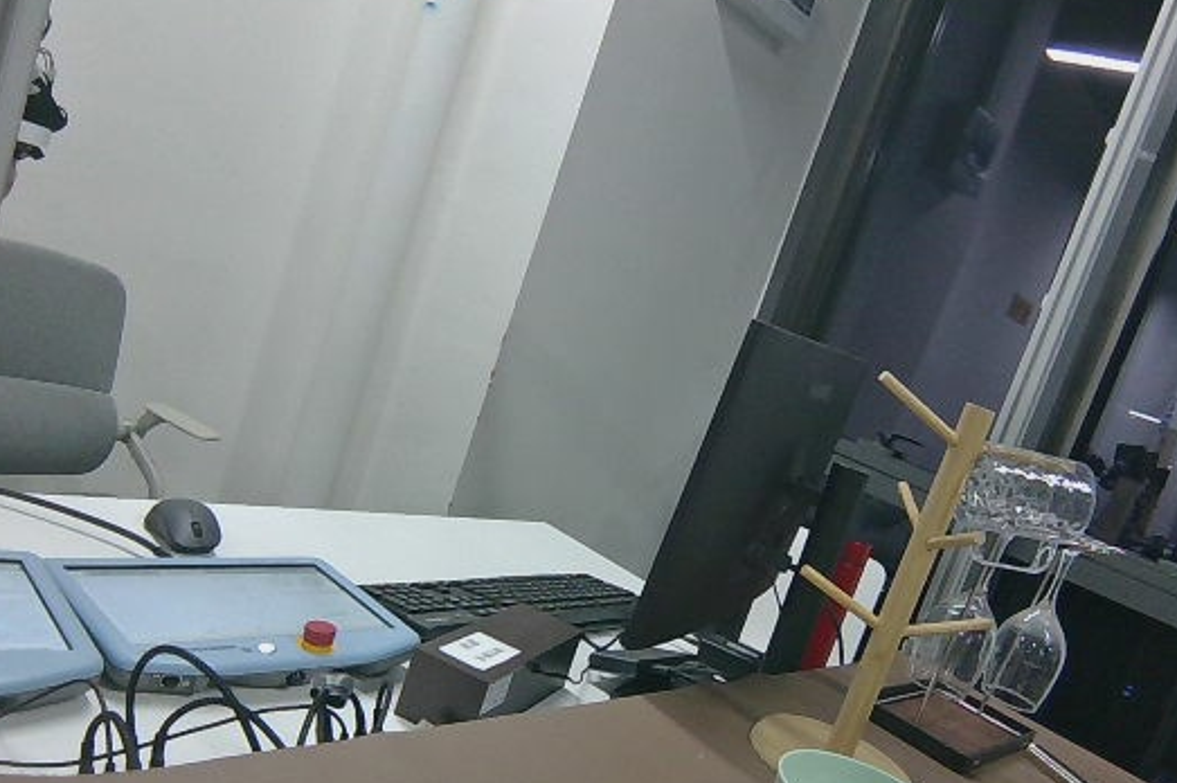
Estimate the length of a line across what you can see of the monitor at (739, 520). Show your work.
Real size ≈ 32.2 cm
Endpoints: (693, 633), (813, 342)
Size in pixels = √((813 - 693)² + (633 - 342)²) = 315 px
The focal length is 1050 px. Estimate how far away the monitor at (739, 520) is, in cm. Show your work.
Depth = focal length · real size / size in pixels = 1050 · 32.2 / 315 = 107.3 cm
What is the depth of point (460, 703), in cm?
94.7
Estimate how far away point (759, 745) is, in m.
0.902
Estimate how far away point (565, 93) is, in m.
2.356
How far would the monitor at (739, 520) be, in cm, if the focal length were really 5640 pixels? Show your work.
Depth = focal length · real size / size in pixels = 5640 · 32.2 / 315 = 576.5 cm
